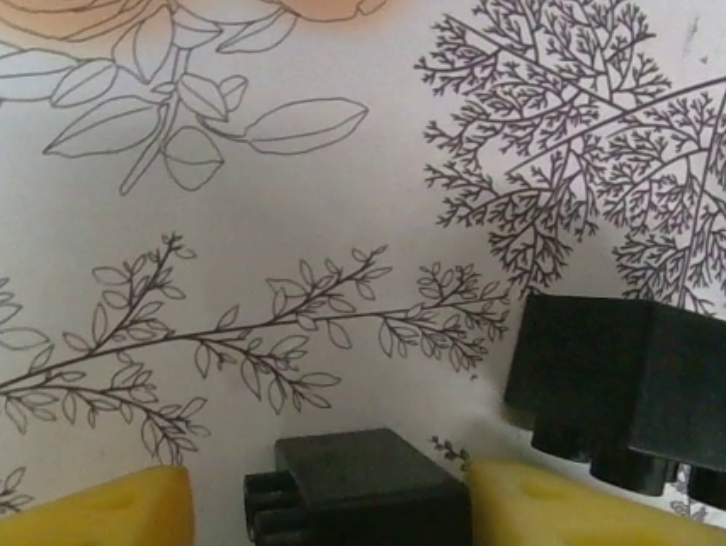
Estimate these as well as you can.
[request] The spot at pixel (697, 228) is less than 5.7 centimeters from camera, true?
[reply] No
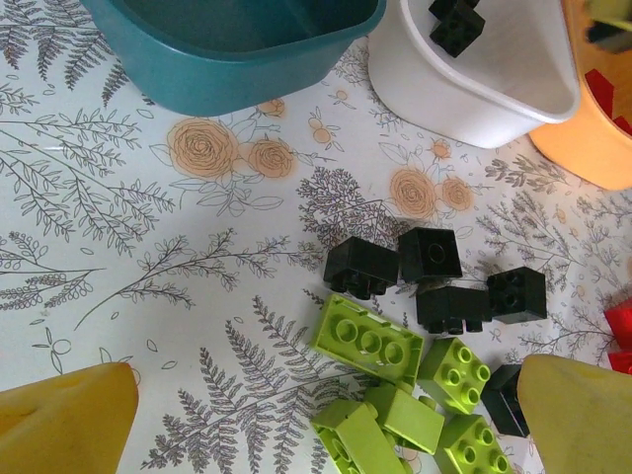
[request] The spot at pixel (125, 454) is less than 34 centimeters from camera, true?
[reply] Yes
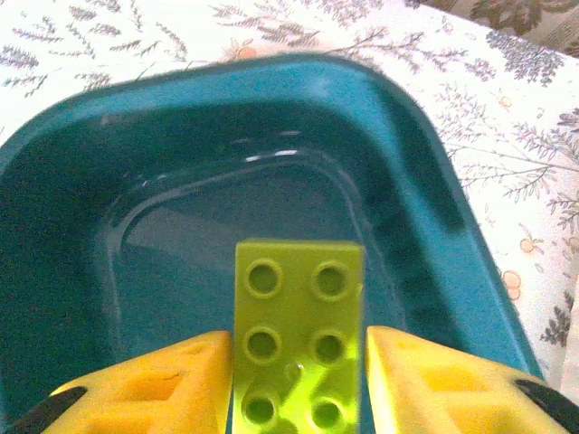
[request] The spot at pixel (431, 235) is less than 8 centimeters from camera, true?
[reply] No
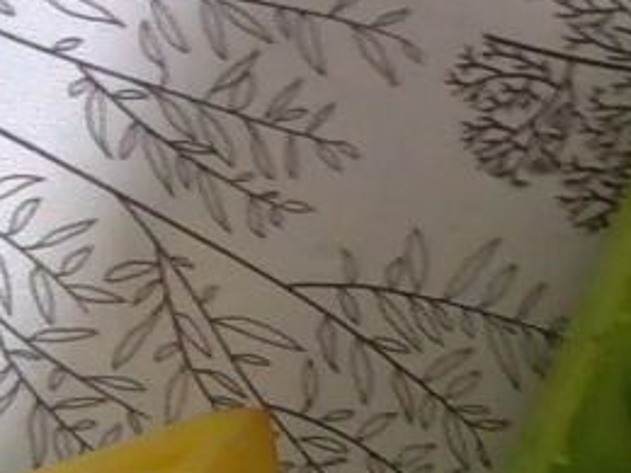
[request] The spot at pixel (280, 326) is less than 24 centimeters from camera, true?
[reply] Yes
